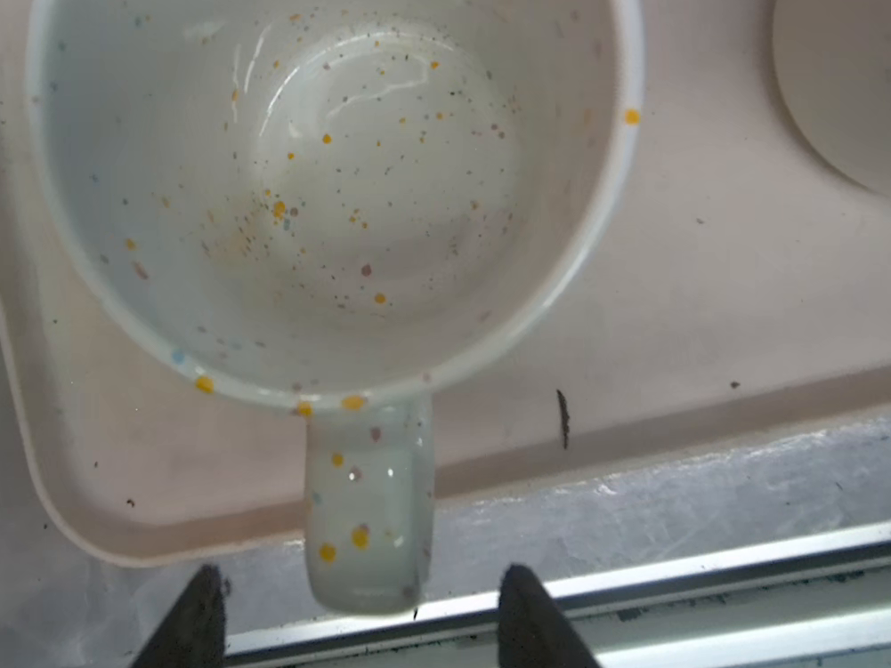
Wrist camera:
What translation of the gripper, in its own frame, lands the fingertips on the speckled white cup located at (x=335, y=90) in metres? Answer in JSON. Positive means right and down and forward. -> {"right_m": -0.009, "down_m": -0.051, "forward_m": 0.116}
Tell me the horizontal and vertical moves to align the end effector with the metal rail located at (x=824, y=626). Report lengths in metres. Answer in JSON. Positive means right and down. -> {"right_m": 0.125, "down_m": 0.069}
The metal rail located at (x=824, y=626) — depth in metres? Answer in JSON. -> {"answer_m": 0.164}
